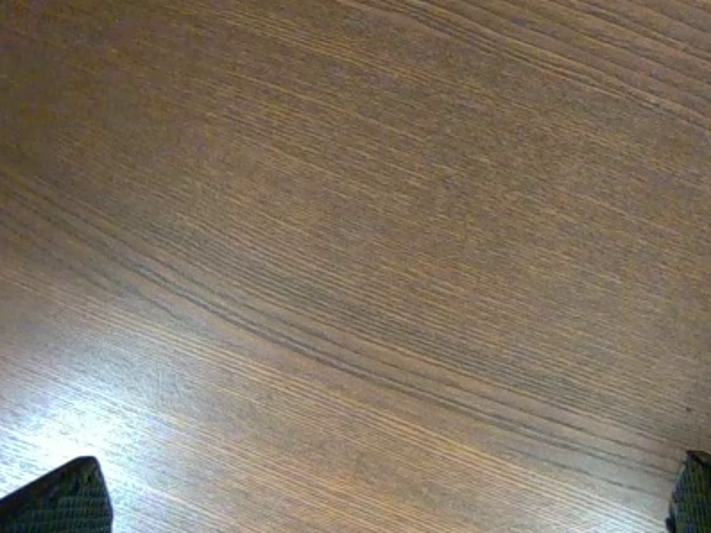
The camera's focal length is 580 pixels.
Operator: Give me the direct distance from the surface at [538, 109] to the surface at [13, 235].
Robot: 27 centimetres
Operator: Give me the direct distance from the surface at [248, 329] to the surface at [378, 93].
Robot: 13 centimetres
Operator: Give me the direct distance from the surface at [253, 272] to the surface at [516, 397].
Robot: 14 centimetres
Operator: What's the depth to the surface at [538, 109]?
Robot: 25 centimetres
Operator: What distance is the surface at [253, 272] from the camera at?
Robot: 29 centimetres
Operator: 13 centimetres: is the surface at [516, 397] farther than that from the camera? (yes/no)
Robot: yes
